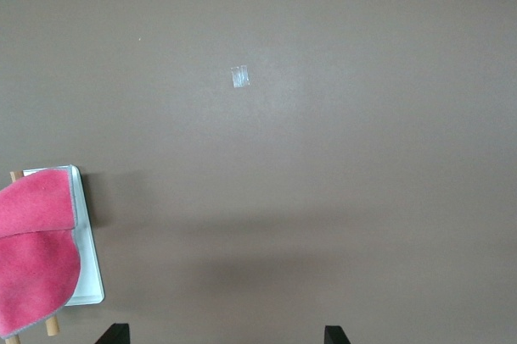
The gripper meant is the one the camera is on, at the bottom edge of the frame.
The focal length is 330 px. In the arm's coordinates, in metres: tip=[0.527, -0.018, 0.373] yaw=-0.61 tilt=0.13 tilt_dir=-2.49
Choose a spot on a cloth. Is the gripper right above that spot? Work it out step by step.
Cloth: pixel (27, 254)
Going straight down, the gripper lands at: (252, 195)
Error right in the image: about -0.301 m
Error up in the image: about -0.056 m
Image right, in the arm's axes = (cos(yaw), sin(yaw)) = (cos(-0.61), sin(-0.61)) = (0.820, -0.573)
Image up, in the arm's axes = (-sin(yaw), cos(yaw)) = (0.573, 0.820)
Move = error right * image right + error up * image up = -0.301 * (0.820, -0.573) + (-0.056) * (0.573, 0.820) = (-0.279, 0.127) m
Goal = tip + move = (0.527, -0.018) + (-0.279, 0.127) = (0.248, 0.109) m
Distance to move = sqrt((-0.279)^2 + 0.127^2) = 0.307 m
Lined up (within 0.02 m)? 0.307 >= 0.02, so no
